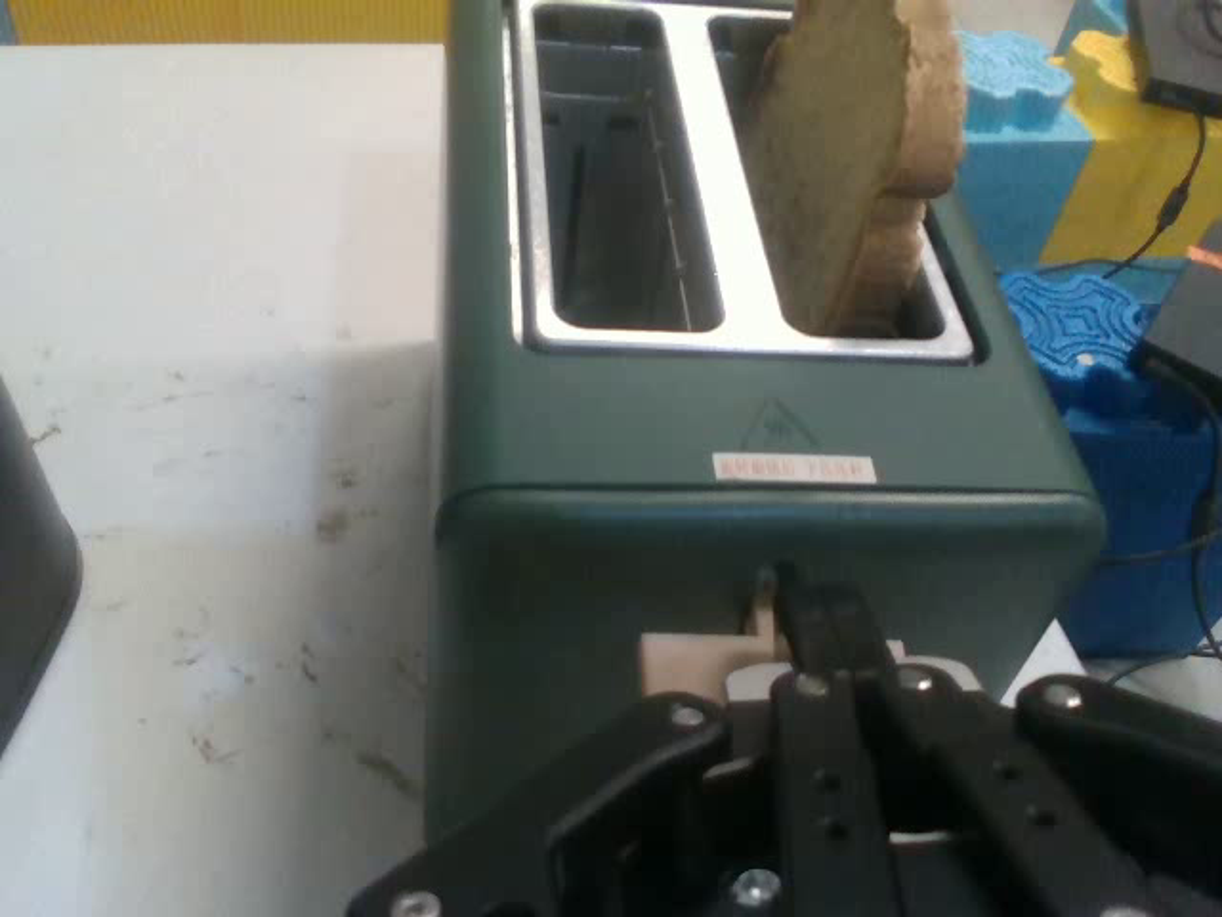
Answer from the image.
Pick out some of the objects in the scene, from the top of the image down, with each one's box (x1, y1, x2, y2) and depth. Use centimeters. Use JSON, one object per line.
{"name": "bread slice", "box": [743, 0, 966, 336], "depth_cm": 26.3}
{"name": "green toaster", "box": [426, 0, 1104, 837], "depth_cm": 21.7}
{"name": "yellow foam block", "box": [1041, 32, 1222, 262], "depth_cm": 110.2}
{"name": "blue foam block", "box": [957, 32, 1092, 271], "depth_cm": 108.4}
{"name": "blue foam block", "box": [1002, 273, 1222, 657], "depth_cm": 84.0}
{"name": "black electronic device", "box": [0, 380, 82, 751], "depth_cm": 32.8}

